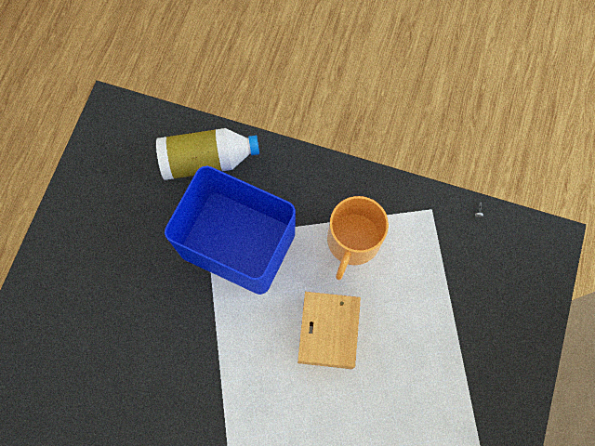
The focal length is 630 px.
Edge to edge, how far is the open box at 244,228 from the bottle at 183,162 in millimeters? 24
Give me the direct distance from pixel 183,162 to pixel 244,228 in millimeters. 137
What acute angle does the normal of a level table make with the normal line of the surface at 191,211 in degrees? 90
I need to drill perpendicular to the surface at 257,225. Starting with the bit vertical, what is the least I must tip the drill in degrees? 0
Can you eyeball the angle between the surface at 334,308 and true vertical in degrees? 90
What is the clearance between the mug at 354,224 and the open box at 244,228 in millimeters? 50
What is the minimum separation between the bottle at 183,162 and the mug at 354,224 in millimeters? 154
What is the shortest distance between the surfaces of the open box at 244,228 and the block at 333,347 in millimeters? 54
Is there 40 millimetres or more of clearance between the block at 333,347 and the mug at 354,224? no
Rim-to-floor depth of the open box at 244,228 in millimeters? 111
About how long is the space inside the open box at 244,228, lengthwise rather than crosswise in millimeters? 147
